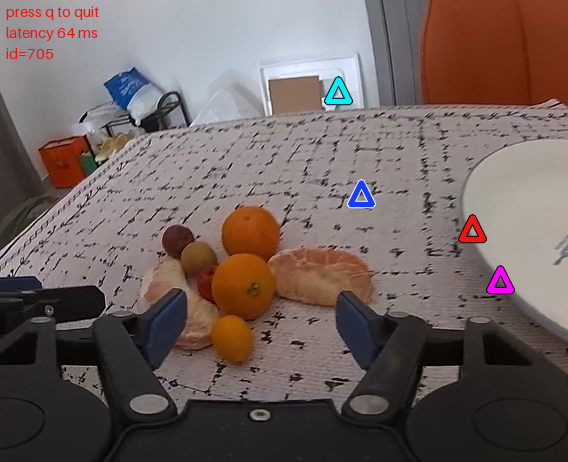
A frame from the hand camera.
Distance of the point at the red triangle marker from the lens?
193 millimetres
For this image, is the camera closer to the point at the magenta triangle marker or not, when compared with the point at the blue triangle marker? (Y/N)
Y
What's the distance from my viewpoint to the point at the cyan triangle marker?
1595 millimetres
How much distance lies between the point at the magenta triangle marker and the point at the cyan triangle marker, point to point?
1583 millimetres
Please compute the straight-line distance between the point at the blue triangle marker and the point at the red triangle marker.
119 millimetres
